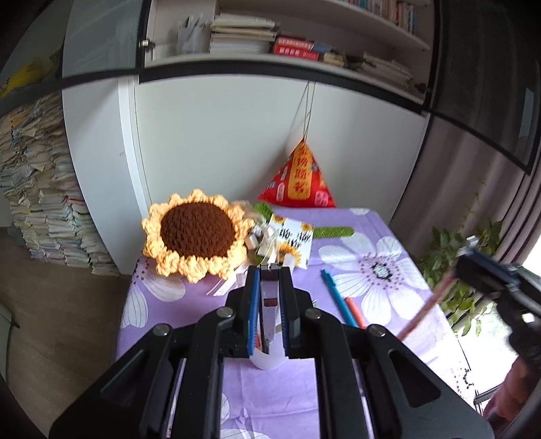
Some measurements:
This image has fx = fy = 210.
> please estimate depth for the surface at (355, 98)
Report lengths in inches.
21
> farther from camera: the surface at (411, 223) than the surface at (297, 202)? Yes or no?
yes
> How far is the surface at (340, 262) from me, looking through this camera in inches?
15
> what is distance of the surface at (383, 262) to the camera
Report lengths in inches.
16
> Let me know the depth of the surface at (241, 271). Report lengths in inches.
13
> Estimate the distance from the camera to the surface at (165, 167). Report lengths in inches.
23
